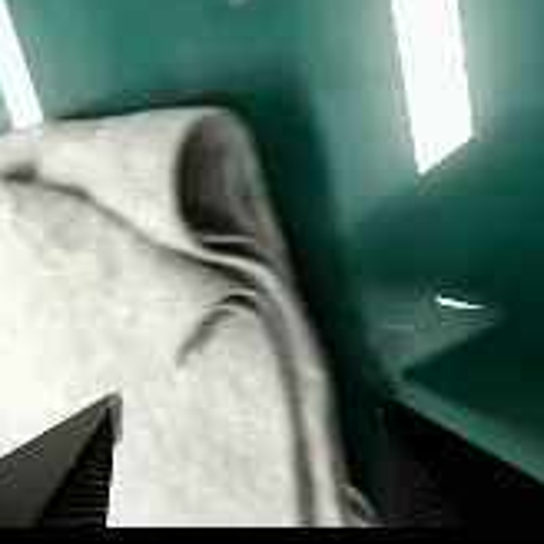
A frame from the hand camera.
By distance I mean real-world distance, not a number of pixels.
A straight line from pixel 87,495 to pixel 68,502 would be 1.0 centimeters long.
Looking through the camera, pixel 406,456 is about 14.3 centimeters away.
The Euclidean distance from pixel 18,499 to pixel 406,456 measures 7.0 centimeters.
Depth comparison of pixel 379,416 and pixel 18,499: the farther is pixel 379,416.
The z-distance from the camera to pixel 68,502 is 13.1 centimeters.
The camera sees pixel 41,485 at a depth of 12.0 centimeters.
